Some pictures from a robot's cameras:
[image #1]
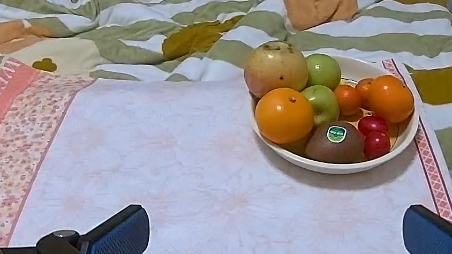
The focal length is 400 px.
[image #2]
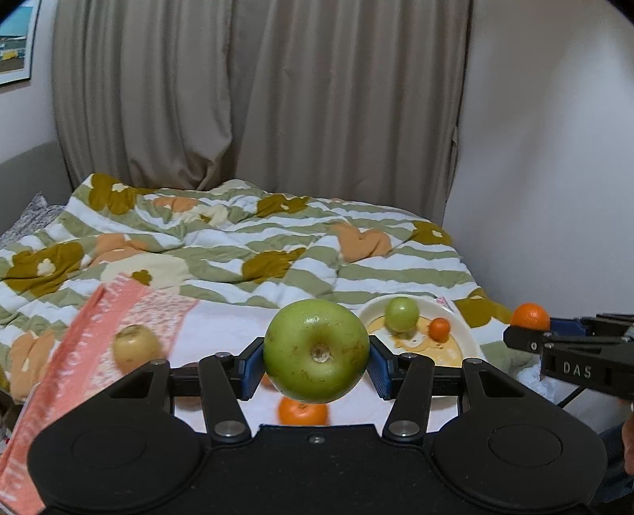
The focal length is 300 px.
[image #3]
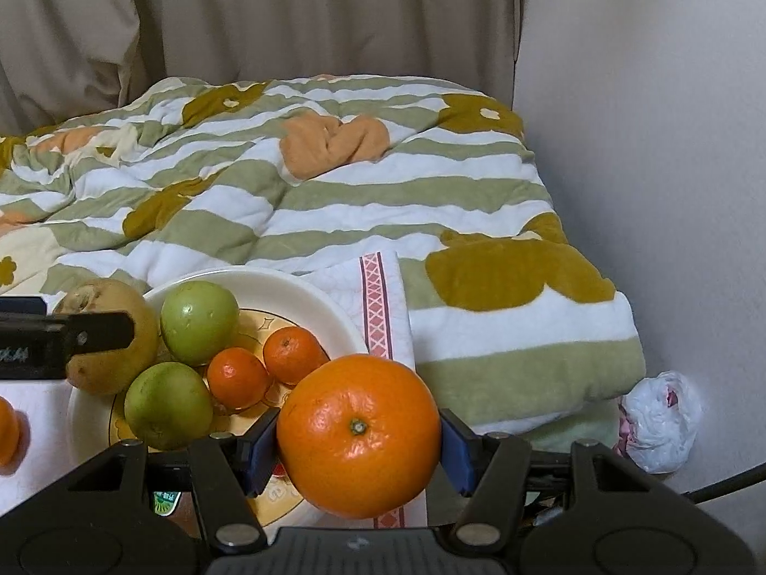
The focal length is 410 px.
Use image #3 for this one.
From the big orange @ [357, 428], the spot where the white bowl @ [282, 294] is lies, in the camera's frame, 0.052 m to the left, 0.047 m up and 0.173 m forward.
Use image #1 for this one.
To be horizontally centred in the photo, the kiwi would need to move left.
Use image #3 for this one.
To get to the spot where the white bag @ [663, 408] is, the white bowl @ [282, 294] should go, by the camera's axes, 0.532 m to the right, 0.157 m down and 0.213 m forward.
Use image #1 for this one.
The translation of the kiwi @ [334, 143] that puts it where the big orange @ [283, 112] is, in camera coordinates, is 0.051 m to the left, 0.032 m up and 0.001 m back.
